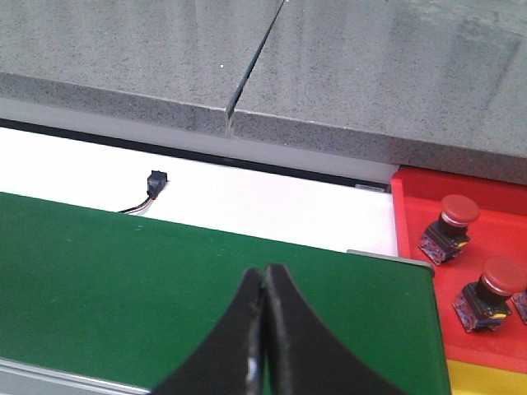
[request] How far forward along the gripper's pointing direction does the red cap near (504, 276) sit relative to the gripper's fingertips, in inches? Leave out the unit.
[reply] 8.2
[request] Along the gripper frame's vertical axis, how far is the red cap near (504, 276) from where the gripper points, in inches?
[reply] 4.9 down
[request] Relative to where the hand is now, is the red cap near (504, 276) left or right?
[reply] right
